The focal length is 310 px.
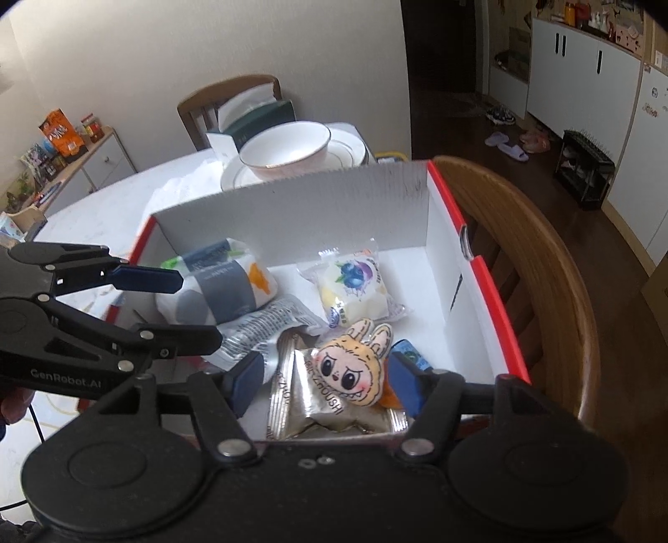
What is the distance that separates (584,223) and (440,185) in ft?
5.586

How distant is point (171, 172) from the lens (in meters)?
0.579

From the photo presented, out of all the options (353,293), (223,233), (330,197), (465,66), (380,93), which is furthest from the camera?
(465,66)

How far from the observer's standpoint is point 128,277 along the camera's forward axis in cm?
18.5

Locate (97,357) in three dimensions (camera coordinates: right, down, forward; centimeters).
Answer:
(-9.5, 3.0, 10.1)

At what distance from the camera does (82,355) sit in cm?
9.8

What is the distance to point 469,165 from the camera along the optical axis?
0.377m

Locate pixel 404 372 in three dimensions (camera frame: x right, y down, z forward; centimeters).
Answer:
(2.8, 3.1, 10.6)

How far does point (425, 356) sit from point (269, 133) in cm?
34.3

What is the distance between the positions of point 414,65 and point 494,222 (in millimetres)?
2642

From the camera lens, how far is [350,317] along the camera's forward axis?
251 mm

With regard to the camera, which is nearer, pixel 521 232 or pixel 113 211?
pixel 521 232

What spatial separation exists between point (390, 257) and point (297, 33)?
3.531 feet

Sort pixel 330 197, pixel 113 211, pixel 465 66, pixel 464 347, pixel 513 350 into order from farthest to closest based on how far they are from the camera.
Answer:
1. pixel 465 66
2. pixel 113 211
3. pixel 330 197
4. pixel 464 347
5. pixel 513 350

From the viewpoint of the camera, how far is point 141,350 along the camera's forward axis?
129 mm

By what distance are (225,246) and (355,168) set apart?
0.449ft

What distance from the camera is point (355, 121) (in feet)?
3.932

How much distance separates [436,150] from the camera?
1.801 meters

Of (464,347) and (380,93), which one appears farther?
(380,93)

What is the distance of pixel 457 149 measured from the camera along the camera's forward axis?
1.782m

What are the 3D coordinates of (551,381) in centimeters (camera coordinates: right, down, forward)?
(22.5, 9.5, 24.1)

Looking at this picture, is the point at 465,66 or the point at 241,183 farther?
the point at 465,66

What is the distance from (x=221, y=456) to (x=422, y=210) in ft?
0.939
